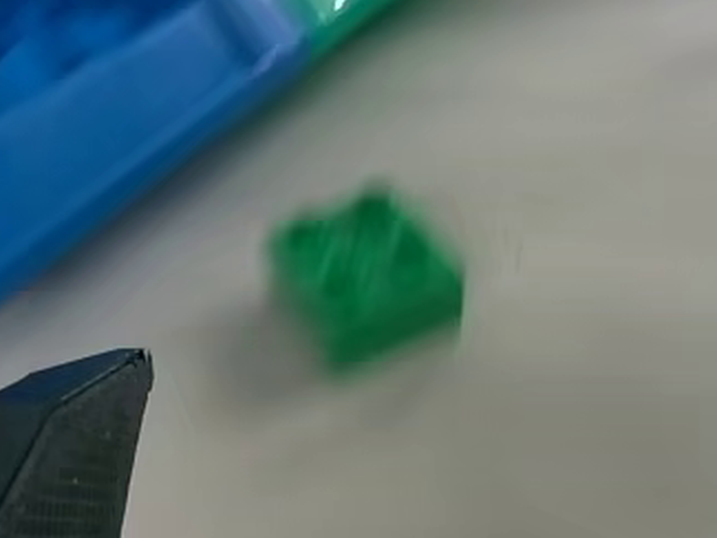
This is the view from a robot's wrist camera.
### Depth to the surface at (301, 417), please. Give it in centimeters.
17.5cm

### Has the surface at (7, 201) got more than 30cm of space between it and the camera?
no

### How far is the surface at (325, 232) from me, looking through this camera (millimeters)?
190mm

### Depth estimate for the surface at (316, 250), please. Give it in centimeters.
18.9cm

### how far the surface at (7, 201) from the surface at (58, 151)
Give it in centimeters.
1.5cm

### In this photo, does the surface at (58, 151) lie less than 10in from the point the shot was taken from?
yes

